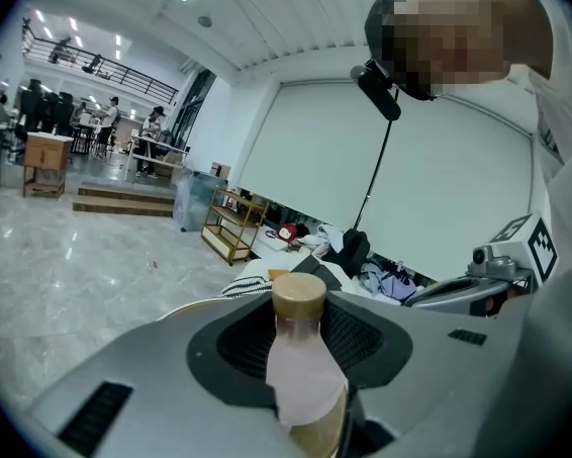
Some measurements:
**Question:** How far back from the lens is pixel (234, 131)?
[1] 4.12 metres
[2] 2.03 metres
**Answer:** 2

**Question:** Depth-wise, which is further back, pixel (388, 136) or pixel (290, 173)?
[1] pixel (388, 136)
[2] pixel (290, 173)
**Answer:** 2

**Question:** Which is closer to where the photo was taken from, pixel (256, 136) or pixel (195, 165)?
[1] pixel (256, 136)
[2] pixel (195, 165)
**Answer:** 1

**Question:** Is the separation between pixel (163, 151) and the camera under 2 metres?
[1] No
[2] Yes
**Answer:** 1

